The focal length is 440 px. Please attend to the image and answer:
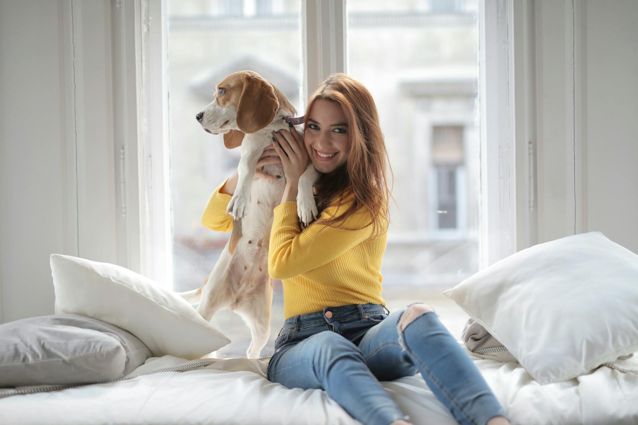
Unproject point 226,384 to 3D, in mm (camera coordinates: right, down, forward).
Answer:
(-241, 448, 1140)

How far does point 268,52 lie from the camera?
1761 mm

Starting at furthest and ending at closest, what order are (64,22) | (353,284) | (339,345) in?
(64,22) > (353,284) > (339,345)

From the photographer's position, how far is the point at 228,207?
1.40 meters

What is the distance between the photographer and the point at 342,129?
1345mm

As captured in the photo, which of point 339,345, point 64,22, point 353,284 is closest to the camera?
point 339,345

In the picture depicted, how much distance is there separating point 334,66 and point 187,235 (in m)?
0.90

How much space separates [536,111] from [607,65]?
32cm

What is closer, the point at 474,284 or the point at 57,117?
the point at 474,284

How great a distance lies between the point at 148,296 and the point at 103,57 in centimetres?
99

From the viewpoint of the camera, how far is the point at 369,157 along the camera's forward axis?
1346 mm

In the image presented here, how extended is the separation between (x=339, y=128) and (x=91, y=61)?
1.07m

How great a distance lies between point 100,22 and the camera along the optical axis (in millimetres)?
1713

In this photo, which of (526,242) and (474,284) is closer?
(474,284)

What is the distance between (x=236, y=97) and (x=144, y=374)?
0.88 meters

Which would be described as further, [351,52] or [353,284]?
[351,52]

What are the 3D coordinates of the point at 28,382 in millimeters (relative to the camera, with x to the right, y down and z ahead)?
(-728, 427, 1101)

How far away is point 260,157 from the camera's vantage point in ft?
4.79

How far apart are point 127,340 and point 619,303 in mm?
1337

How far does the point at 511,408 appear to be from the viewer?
1020 millimetres

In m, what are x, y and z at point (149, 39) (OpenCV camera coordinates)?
(-0.67, -0.69, 1.75)

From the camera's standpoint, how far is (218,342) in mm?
1360

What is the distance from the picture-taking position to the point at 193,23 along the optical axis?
5.76ft
